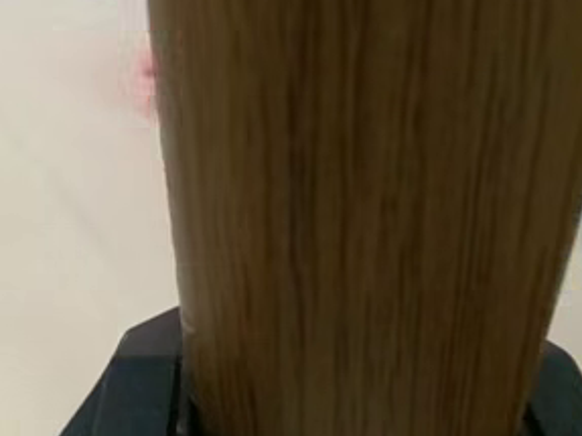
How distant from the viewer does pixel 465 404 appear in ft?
0.213

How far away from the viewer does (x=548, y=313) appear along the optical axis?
6.5cm

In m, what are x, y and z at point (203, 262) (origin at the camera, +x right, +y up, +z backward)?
(-0.007, -0.003, -0.061)

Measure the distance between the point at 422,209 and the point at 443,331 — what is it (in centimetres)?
1.0

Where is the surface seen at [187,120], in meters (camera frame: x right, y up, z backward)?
(-0.007, 0.007, -0.057)

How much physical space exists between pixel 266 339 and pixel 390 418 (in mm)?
12

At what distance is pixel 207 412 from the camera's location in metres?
0.069

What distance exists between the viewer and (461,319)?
6.1cm

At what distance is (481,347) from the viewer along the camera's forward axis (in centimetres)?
6.3

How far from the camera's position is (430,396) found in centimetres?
6.4

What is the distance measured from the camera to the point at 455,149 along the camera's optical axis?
2.18 inches

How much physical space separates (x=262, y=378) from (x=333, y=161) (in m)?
0.019

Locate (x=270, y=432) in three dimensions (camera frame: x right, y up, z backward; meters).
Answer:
(-0.002, -0.018, -0.066)

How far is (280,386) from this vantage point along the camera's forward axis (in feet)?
0.208

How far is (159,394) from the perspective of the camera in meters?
0.072
